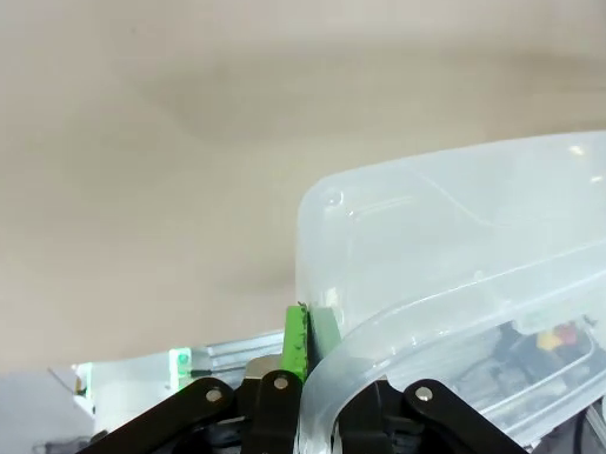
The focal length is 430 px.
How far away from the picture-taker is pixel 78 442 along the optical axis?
6.397 ft

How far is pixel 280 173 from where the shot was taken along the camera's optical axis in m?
0.36

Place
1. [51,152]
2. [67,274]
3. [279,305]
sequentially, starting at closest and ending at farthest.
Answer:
1. [51,152]
2. [67,274]
3. [279,305]

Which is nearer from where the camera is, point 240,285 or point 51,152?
point 51,152

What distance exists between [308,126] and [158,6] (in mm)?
153

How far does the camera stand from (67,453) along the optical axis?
2.00 m

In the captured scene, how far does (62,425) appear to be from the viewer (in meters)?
1.85

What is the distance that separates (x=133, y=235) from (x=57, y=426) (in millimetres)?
2161

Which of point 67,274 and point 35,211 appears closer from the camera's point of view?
point 35,211

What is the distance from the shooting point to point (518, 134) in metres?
0.40

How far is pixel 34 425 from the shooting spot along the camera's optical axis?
71.32 inches

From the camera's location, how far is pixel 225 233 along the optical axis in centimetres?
38.4

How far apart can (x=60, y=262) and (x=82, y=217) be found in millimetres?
60

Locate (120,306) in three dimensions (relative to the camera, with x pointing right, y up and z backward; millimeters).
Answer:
(-187, -81, -405)

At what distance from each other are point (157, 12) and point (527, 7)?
12.48 inches

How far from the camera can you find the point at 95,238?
0.35 meters

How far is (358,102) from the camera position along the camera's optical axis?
1.117ft

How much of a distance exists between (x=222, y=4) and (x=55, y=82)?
0.456ft

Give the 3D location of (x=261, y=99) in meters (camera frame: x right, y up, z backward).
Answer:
(-0.032, 0.100, -0.321)

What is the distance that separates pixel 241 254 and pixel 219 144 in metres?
0.12

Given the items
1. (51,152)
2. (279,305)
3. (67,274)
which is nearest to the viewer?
(51,152)

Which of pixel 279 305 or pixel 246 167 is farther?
pixel 279 305

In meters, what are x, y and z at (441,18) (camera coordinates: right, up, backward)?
(0.116, 0.172, -0.311)
